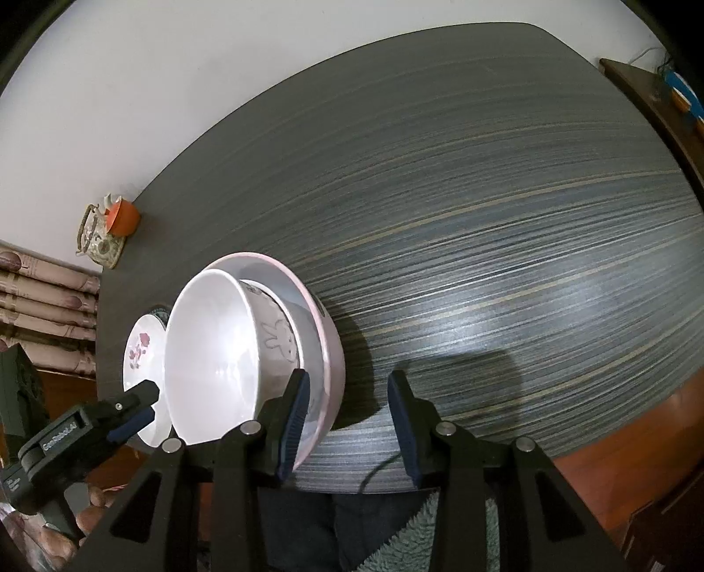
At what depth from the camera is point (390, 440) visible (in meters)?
0.174

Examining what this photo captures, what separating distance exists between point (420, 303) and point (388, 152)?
0.150m

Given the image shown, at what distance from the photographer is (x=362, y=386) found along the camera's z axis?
0.627ft

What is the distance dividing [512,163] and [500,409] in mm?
197

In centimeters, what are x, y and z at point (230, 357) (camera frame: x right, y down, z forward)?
(-7.5, 3.4, 15.6)

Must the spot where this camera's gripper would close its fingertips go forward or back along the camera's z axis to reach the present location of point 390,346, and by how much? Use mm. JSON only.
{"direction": "forward", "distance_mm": 60}

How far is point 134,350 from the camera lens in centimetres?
29.3

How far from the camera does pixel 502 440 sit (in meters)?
0.144

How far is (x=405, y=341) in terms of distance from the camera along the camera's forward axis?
0.186 m

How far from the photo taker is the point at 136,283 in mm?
381

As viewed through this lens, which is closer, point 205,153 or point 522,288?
point 522,288

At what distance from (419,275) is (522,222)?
0.093m

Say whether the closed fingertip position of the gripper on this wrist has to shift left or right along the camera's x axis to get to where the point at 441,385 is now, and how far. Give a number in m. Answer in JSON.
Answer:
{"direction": "right", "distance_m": 0.061}

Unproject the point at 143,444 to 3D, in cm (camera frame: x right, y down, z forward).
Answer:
(-33.4, 22.8, 29.8)

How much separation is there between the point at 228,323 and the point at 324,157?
0.200 metres

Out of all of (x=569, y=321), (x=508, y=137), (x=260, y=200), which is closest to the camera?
(x=569, y=321)

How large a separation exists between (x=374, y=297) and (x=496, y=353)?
9.8 cm

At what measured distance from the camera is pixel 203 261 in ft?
0.973

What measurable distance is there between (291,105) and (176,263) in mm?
282

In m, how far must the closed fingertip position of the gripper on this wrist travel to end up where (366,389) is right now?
0.066

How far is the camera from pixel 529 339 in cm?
15.2

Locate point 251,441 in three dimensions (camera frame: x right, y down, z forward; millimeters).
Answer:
(-29, 40, 69)

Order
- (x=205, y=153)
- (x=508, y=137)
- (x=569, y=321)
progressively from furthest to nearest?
(x=205, y=153)
(x=508, y=137)
(x=569, y=321)

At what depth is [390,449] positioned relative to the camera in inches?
6.80

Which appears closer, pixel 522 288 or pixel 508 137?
pixel 522 288

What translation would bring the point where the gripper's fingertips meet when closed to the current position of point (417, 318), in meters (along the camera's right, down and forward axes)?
(0.047, -0.026, 0.056)
